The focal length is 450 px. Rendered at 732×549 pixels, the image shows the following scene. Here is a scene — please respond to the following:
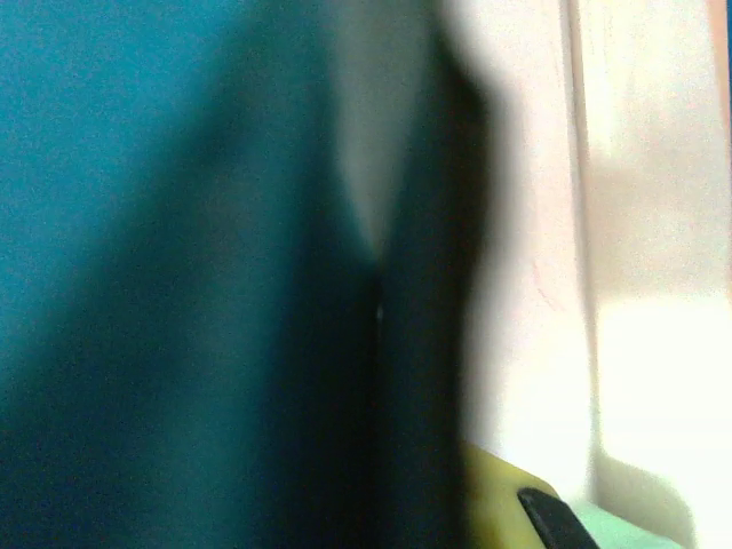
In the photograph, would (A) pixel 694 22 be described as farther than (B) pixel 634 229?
No

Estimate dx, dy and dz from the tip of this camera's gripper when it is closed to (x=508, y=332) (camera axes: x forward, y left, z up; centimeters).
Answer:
(34.6, -14.0, -2.3)

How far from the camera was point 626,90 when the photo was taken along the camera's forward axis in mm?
460

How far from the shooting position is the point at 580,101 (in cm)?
49.1

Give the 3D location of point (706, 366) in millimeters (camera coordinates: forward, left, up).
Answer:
(430, -331, -89)

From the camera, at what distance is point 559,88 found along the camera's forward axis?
0.469 meters

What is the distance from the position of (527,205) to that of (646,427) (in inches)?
11.00

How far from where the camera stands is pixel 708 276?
41.9 centimetres

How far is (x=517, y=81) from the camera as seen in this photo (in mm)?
438

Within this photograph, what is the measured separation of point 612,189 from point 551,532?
0.513 m

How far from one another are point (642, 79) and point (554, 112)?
8.7 cm

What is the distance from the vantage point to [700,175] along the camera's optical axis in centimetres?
41.4

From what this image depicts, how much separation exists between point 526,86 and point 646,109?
0.123 meters

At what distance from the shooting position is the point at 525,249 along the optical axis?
44.9 cm

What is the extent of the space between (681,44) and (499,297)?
289 mm

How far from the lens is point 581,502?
50.1 cm

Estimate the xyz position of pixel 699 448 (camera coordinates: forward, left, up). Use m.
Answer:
(0.444, -0.335, -0.174)

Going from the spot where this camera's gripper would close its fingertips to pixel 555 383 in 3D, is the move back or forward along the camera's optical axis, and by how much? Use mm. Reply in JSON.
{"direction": "forward", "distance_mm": 382}

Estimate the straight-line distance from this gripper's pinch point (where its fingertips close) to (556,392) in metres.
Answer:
0.445

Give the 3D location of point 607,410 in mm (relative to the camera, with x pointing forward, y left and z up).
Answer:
(521, -285, -158)

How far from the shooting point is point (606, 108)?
479 millimetres

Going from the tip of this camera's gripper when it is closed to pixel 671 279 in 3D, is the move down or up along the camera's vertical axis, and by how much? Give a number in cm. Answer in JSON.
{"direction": "up", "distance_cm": 2.9}

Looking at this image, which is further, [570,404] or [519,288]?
[570,404]

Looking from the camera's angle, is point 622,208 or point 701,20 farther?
point 622,208

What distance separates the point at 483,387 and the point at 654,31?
38.2 cm
